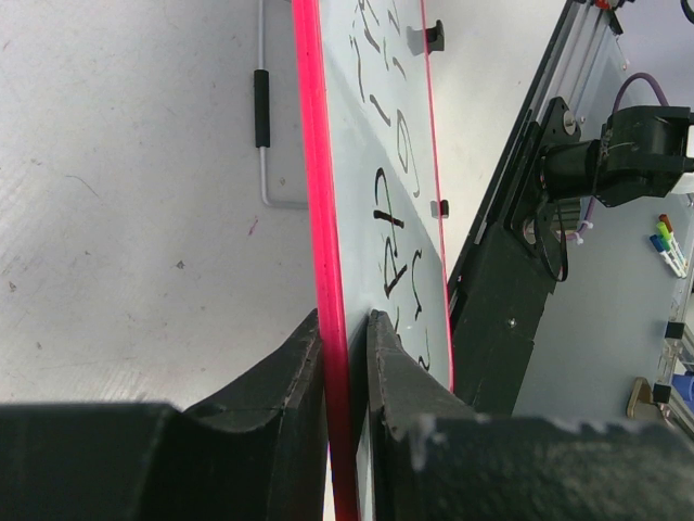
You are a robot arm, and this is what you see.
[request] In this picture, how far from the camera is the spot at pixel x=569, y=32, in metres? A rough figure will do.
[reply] 0.59 m from the camera.
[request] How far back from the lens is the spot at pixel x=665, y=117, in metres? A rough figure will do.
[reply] Approximately 0.42 m.
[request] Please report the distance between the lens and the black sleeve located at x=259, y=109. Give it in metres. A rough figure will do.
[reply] Close to 0.33 m.
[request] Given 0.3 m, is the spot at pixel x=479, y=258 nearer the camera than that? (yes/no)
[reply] no
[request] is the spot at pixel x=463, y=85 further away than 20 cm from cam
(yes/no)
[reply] yes
